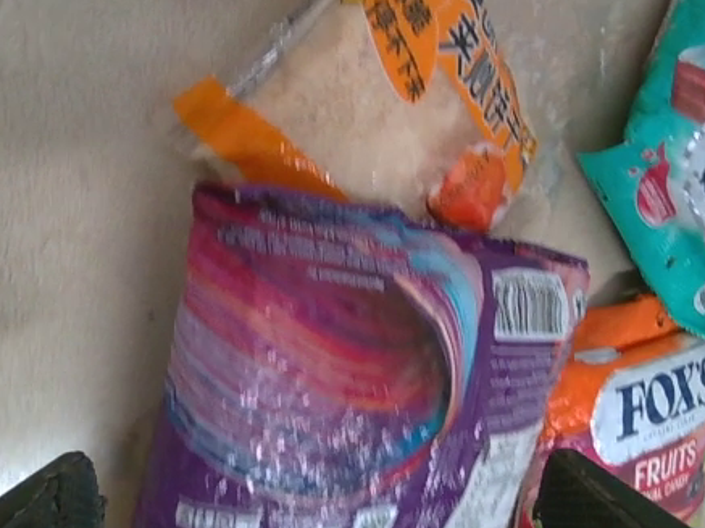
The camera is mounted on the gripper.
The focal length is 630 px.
> How much distance lies between the purple packet at (333,446) and pixel (273,377), point to point?
0.021 m
> What's the z-distance of the tiny orange packet at (421,75) from the camera?
0.140 m
> What's the camera's distance to pixel (318,322)?
0.119 m
> How far from the camera would you say the purple packet at (333,446) is?
0.125 m
> Estimate the distance between the camera and pixel (291,383).
0.117 m
> Pixel (273,377) is less than 0.07 m from camera, true? Yes or no?
No
> Find the depth of pixel (128,34).
0.117 m
> which one closer to camera, pixel (108,444) or pixel (544,104)?
Pixel (108,444)
